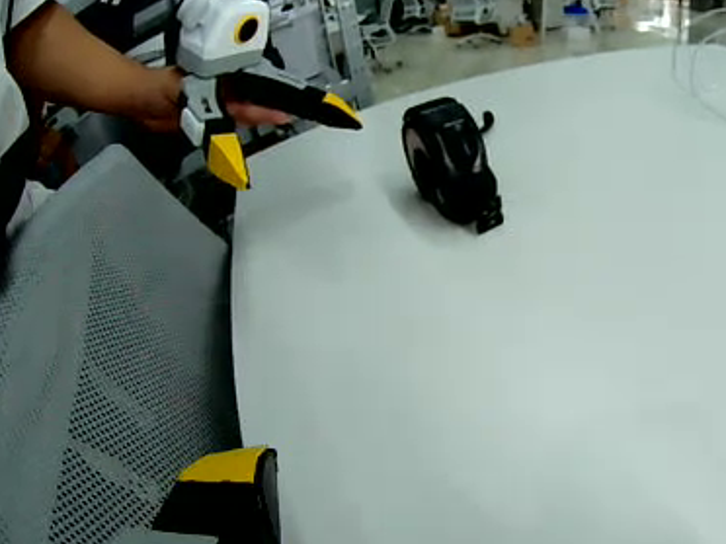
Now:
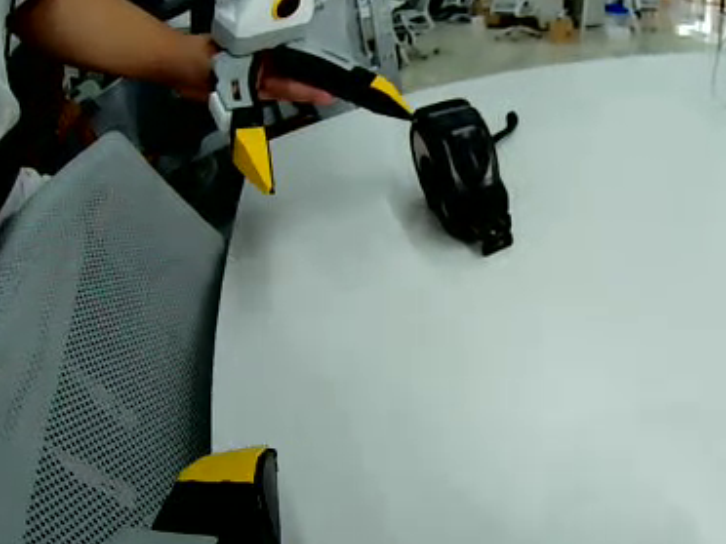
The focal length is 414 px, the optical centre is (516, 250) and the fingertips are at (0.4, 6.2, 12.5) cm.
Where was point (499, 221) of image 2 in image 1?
[490, 202]
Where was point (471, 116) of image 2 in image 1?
[459, 111]
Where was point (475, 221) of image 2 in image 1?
[468, 204]
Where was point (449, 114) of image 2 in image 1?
[439, 110]
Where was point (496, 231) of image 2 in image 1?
[488, 211]
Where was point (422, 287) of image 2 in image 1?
[418, 274]
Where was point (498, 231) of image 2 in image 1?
[490, 211]
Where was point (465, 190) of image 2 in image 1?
[458, 175]
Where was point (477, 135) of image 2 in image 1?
[466, 127]
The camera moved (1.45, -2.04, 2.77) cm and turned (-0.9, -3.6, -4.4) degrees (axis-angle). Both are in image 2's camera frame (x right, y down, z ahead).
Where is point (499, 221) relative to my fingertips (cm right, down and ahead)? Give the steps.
Match in image 1: (490, 202)
Lens distortion: small
With the camera's turn undone = (490, 202) rotated by (0.9, 3.6, 4.4) degrees = (520, 195)
Shift in y = 195 - 221 = -26 px
Pixels from centre = 195 - 250 = -55 px
Depth = (focal length * move down - pixels from centre * move ahead) / shift = (414 * (-2.04) - (-55) * 2.77) / (-26) = (-844.56 - (-152.35)) / (-26) = -692.21 / (-26) = 26.6 cm
Right of the camera = (x - centre x) * depth / focal length = (499 - 516) * 26.6 / 414 = -1.1 cm
Down from the camera = (y - centre y) * depth / focal length = (221 - 250) * 26.6 / 414 = -1.9 cm
From the fingertips = (right, down, depth) - fingertips = (-1.1, -1.9, 26.6) - (0.4, 6.2, 12.5) = (-1.5, -8.1, 14.1) cm
Would closing now pinch that exact spot? no
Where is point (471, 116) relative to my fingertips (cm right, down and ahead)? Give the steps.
Match in image 1: (459, 111)
Lens distortion: small
With the camera's turn undone = (459, 111) rotated by (0.9, 3.6, 4.4) degrees = (496, 102)
Shift in x = 496 - 471 = 25 px
Pixels from centre = 496 - 516 = -20 px
Depth = (focal length * move right - pixels from centre * move ahead) / shift = (414 * 1.45 - (-20) * 2.77) / 25 = (600.3 - (-55.4)) / 25 = 655.7 / 25 = 26.2 cm
Right of the camera ≈ -3.0 cm
Down from the camera ≈ -8.9 cm
From the fingertips = (right, down, depth) - fingertips = (-3.0, -8.9, 26.2) - (0.4, 6.2, 12.5) = (-3.4, -15.1, 13.7) cm
Would closing now pinch that exact spot? no
